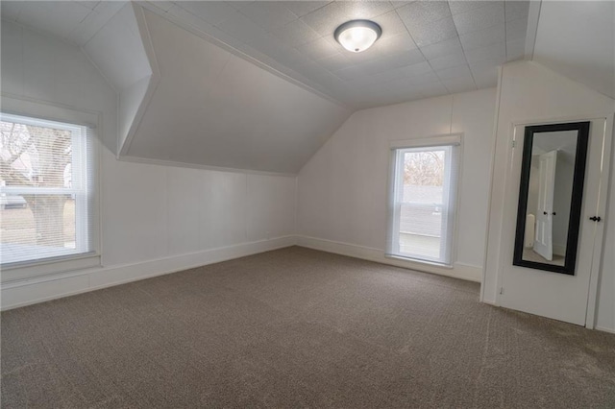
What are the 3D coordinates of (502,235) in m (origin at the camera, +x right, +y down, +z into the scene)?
(2.14, 0.34, 2.98)

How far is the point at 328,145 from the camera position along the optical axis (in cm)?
530

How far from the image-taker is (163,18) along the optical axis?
2.34 metres

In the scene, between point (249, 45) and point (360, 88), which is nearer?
point (249, 45)

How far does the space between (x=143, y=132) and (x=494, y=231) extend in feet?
13.7

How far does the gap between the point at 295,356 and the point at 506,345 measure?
69.1 inches

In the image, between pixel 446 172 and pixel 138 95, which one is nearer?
pixel 138 95

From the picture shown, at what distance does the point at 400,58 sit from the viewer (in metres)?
2.93

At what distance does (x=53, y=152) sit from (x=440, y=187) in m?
4.91

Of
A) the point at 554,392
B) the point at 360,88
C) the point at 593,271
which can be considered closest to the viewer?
the point at 554,392

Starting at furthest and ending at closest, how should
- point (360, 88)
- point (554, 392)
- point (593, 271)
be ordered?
point (360, 88), point (593, 271), point (554, 392)

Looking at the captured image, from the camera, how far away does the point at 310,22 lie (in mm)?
2346

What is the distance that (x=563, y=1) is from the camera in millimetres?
1777

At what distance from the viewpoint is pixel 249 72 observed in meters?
3.16

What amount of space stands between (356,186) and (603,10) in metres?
3.54

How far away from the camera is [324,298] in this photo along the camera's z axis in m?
3.10

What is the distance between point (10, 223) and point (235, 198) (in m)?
2.69

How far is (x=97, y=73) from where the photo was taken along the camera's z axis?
121 inches

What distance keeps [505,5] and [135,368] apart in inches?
148

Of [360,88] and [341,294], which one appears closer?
[341,294]

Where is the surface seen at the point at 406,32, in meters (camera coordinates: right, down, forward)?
(0.90, -1.56, 2.46)

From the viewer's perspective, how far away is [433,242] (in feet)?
13.9

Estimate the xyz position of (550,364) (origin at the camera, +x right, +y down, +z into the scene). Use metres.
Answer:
(1.79, 1.18, 2.01)
